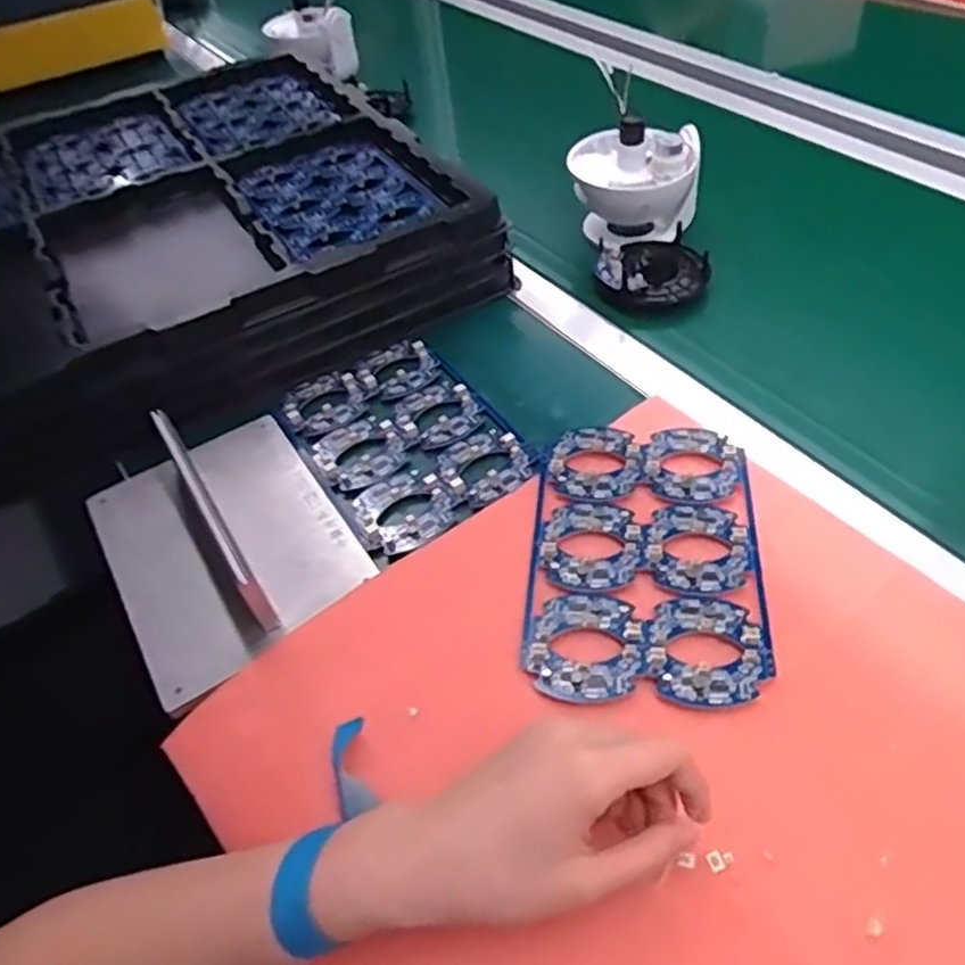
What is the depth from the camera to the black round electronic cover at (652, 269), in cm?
68.9
